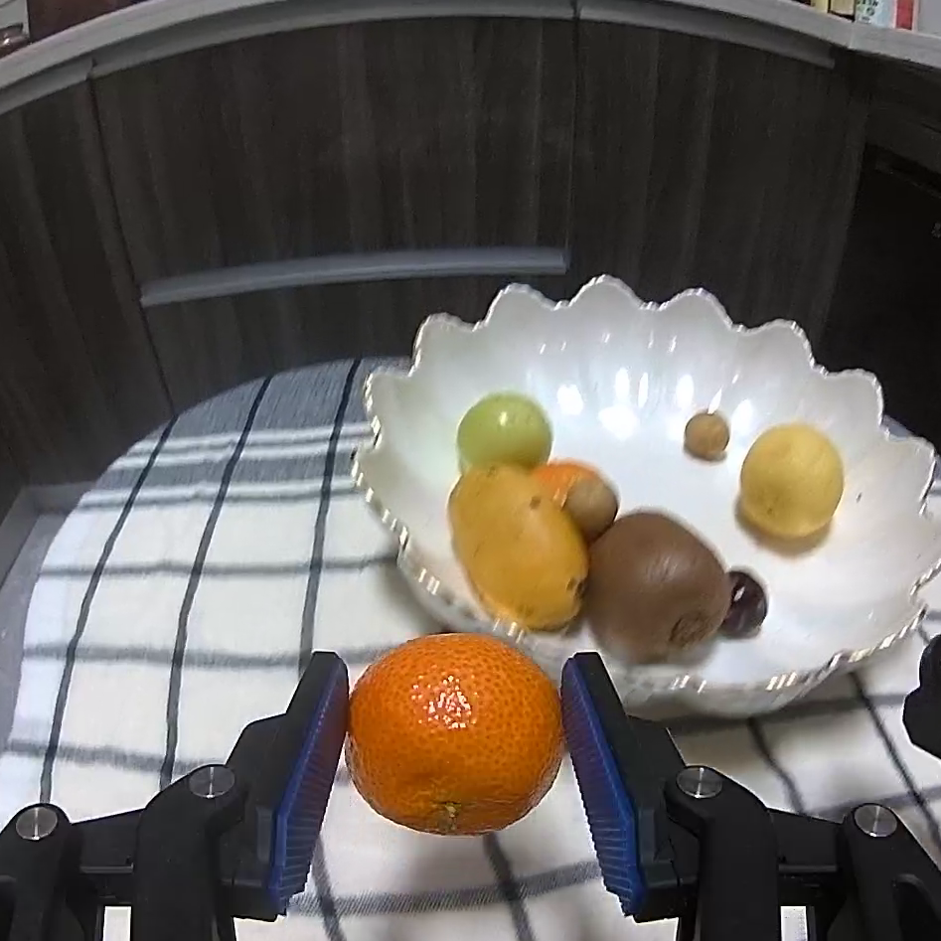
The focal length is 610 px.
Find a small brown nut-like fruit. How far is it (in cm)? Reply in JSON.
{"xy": [706, 435], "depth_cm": 32.3}
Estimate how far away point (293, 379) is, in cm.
42.3
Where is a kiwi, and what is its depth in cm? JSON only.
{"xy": [657, 597], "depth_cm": 21.5}
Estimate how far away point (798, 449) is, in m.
0.259
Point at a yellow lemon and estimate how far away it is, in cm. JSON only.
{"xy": [789, 494], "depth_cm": 25.8}
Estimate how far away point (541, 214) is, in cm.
70.3
